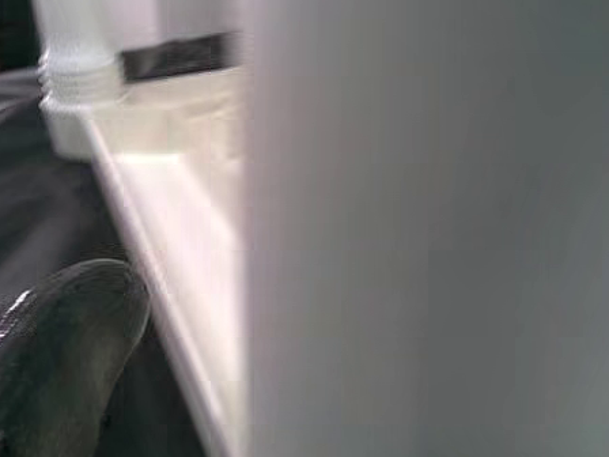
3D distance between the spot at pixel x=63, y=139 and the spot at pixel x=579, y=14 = 33cm
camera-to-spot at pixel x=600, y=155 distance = 9cm
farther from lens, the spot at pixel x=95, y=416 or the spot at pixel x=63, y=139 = the spot at pixel x=63, y=139
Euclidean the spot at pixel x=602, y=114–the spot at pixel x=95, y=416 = 9cm
